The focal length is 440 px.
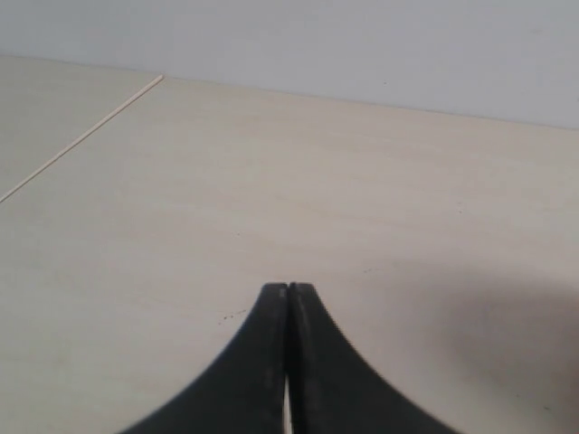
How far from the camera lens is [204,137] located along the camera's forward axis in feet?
1.847

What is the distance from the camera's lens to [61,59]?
2.464 feet

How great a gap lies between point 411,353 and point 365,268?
0.086m

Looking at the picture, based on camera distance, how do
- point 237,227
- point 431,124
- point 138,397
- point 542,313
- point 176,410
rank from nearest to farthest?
point 176,410 → point 138,397 → point 542,313 → point 237,227 → point 431,124

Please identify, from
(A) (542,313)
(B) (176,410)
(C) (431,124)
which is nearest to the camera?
(B) (176,410)

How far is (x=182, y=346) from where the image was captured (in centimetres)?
31.4

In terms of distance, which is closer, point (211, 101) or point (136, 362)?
point (136, 362)

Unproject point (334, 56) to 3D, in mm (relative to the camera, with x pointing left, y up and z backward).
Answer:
(-68, 204, -648)

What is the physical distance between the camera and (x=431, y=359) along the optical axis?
0.313 m

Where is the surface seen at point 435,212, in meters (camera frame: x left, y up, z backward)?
(-0.150, -0.016, -0.453)

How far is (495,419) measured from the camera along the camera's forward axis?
28.0cm

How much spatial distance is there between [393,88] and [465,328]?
0.413 meters

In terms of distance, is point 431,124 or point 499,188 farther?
point 431,124

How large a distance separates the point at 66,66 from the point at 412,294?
668 millimetres

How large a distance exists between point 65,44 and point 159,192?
1.407 feet

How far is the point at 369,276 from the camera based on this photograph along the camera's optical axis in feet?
1.234

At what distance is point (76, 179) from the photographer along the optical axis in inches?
18.71

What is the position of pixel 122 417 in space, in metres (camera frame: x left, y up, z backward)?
(0.100, -0.134, -0.273)

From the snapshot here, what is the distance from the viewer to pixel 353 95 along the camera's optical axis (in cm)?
67.6

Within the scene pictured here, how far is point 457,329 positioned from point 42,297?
1.036 feet

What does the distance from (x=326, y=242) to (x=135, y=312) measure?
0.172 metres

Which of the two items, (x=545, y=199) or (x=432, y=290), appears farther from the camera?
(x=545, y=199)

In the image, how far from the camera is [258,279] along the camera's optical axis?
1.205ft
